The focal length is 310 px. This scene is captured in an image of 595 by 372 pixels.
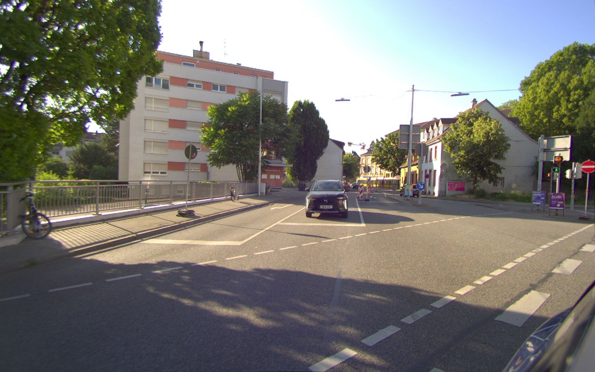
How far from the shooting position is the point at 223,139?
26303mm

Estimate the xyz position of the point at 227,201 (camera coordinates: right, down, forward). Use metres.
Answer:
(-4.19, 1.17, 19.50)

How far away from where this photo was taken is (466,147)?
3233 centimetres

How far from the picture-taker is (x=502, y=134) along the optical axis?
3022cm

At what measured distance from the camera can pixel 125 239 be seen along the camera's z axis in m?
8.21

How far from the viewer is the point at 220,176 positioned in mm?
42288

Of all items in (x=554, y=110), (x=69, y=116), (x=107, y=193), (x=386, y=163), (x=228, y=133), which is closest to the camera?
(x=69, y=116)

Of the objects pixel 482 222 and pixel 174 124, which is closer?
pixel 482 222

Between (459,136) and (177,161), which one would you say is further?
(177,161)

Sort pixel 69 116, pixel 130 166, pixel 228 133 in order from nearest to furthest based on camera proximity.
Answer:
pixel 69 116 → pixel 228 133 → pixel 130 166

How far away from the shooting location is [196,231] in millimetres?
9753

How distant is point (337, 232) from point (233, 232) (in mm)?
3189

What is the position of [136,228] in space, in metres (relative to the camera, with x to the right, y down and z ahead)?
(-4.84, 1.35, 9.47)

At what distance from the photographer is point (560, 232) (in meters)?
9.63

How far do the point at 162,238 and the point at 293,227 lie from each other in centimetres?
405

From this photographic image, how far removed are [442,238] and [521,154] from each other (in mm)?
37033

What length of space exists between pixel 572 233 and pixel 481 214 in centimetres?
508

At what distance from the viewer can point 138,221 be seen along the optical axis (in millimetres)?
10724

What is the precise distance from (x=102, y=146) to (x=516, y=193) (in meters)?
61.7

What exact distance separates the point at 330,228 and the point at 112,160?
5435 centimetres

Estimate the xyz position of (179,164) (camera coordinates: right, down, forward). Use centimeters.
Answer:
(-1543, -237, 4168)

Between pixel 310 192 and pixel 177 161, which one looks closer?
pixel 310 192

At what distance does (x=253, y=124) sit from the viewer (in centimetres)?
3003
